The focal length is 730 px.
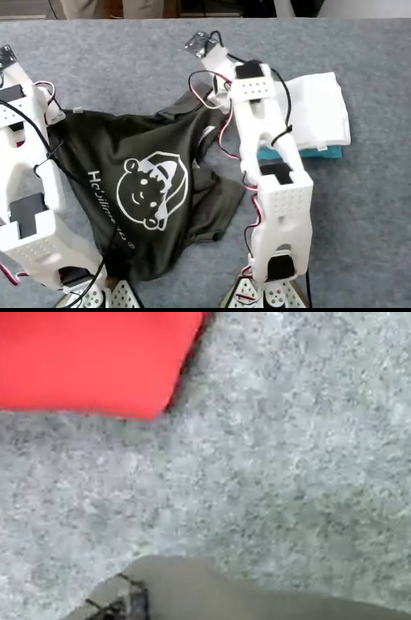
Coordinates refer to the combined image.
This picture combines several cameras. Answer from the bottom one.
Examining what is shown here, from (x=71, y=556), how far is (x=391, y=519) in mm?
82

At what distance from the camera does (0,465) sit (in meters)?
0.178

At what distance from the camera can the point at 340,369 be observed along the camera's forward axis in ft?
0.606

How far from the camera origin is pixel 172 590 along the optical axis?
0.134 m

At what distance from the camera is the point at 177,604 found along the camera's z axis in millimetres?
130

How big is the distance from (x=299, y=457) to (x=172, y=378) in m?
0.041

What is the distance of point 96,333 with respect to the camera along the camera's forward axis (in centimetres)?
16.0

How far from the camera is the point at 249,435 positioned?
0.183 m

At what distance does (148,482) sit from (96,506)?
1.4cm

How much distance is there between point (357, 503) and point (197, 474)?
0.136 feet

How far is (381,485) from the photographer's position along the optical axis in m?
0.187

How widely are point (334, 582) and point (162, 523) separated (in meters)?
0.047

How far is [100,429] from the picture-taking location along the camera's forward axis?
17.9 cm

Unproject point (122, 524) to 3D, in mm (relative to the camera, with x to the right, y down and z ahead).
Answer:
(-21, 15, 181)

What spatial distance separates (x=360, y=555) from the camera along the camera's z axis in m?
0.188

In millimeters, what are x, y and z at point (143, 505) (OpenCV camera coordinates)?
(-15, 10, 181)

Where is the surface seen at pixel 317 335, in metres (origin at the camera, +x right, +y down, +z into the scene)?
(0.028, -0.032, 0.184)
